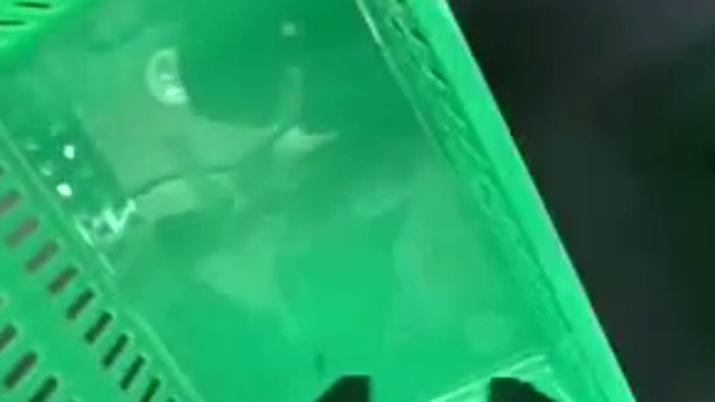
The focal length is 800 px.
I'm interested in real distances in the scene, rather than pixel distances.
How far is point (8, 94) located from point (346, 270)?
0.088 meters

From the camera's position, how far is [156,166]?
0.189 metres

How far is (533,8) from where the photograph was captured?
172 millimetres

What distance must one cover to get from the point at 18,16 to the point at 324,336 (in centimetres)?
10.1

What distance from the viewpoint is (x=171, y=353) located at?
20.5cm

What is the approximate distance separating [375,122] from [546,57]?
0.129 feet

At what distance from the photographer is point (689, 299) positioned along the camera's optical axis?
0.629 ft

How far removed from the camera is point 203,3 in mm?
176

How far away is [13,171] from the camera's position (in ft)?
0.611

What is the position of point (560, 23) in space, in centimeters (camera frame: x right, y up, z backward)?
(4.3, 3.7, -17.2)

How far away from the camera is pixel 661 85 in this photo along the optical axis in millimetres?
175

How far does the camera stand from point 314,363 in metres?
0.204

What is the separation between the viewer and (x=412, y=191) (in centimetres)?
18.8

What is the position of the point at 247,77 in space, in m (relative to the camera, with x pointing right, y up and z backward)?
(-0.024, 0.027, -0.181)

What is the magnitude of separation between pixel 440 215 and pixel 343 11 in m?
0.052

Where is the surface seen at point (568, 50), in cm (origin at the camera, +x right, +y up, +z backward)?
(4.5, 3.2, -17.4)

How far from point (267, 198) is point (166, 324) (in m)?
0.044

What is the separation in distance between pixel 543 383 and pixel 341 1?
4.11 inches
